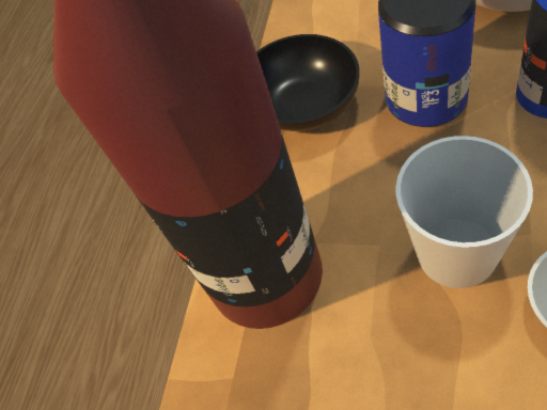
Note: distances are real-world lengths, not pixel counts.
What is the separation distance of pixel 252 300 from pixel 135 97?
19.0 centimetres

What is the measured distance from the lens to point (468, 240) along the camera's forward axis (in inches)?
17.25

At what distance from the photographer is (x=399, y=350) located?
40.9cm

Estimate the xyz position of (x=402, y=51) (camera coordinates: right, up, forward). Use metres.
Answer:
(0.098, 0.117, 0.446)

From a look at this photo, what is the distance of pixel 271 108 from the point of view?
1.023 ft

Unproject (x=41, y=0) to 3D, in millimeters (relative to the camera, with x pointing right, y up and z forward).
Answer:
(-790, 703, 2167)

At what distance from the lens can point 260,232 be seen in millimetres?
342

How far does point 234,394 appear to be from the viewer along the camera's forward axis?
419mm

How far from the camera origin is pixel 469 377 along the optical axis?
0.39 meters

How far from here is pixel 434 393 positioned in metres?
0.39

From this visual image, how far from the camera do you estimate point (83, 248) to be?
1.54m
